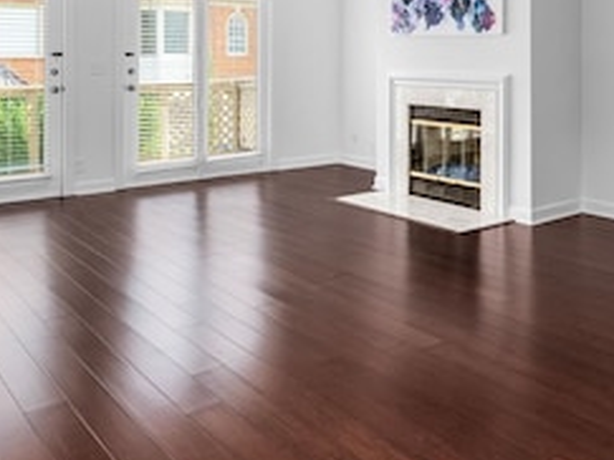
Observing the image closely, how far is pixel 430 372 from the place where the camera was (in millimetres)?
3161

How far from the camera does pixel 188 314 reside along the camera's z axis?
401 cm

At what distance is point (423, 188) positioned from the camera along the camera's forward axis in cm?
668

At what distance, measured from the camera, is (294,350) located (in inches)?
137

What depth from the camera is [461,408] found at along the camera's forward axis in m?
2.84

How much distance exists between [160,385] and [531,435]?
4.68 feet

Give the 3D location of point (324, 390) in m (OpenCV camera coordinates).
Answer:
(0.09, 0.60, 3.06)

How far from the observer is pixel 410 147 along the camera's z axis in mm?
6719

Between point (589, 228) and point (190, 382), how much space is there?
3.41m

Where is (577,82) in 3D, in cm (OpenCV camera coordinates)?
(214, -116, 584)

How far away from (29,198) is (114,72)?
1.33 m

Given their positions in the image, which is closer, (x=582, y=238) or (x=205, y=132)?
(x=582, y=238)

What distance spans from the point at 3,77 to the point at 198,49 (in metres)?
1.78

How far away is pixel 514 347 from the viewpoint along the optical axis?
3365 mm

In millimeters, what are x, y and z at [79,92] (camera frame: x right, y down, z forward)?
(-1963, -1245, 7249)

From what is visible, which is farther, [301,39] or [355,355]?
[301,39]

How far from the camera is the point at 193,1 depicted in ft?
25.4

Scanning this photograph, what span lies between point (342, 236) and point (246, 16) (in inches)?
139

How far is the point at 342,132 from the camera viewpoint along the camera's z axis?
8.90 m

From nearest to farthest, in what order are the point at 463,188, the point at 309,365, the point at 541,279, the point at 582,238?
the point at 309,365 → the point at 541,279 → the point at 582,238 → the point at 463,188

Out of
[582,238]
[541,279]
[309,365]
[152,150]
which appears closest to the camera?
[309,365]

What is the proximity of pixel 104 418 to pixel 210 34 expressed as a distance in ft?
18.4

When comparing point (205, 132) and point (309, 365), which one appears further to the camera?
point (205, 132)
